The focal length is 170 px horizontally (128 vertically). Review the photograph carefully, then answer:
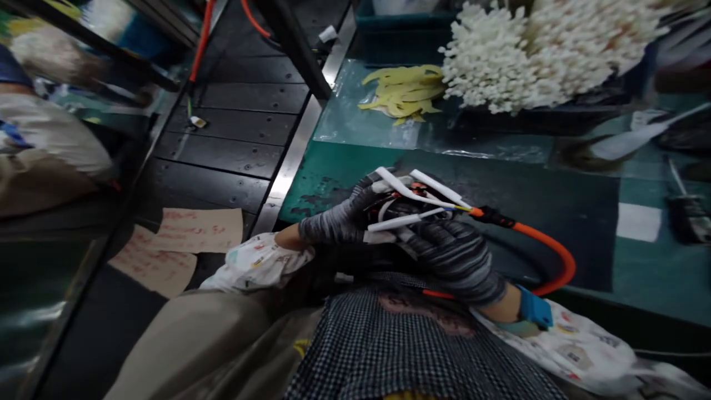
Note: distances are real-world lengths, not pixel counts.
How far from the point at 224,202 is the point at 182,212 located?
132mm

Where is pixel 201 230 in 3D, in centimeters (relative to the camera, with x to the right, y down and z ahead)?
(-35.1, 9.2, 40.4)

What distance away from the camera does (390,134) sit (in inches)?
12.76

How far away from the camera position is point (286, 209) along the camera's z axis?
349mm

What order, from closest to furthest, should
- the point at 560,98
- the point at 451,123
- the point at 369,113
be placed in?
the point at 560,98 < the point at 451,123 < the point at 369,113

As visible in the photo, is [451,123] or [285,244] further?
[451,123]

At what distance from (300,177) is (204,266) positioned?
355mm

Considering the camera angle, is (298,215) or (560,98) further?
(298,215)

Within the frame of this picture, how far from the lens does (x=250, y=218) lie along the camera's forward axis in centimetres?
37.1

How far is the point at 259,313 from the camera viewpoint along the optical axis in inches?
8.62

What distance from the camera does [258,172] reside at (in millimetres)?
383

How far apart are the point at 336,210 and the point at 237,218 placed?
10.93 inches

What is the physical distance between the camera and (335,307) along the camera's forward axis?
21.4 cm

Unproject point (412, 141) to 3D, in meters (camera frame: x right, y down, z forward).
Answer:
(0.106, -0.141, 0.311)

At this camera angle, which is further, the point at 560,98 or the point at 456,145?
the point at 456,145

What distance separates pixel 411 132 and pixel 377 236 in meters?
0.259

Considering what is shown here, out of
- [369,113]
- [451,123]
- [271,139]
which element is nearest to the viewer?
[451,123]

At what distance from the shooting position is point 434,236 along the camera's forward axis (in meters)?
0.183

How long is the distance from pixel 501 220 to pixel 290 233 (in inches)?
9.59

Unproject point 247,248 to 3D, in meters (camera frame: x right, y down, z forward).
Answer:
(-0.153, 0.092, 0.252)

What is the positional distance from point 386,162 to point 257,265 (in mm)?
293

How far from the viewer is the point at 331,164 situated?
1.129 ft

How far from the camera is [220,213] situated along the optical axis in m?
0.394
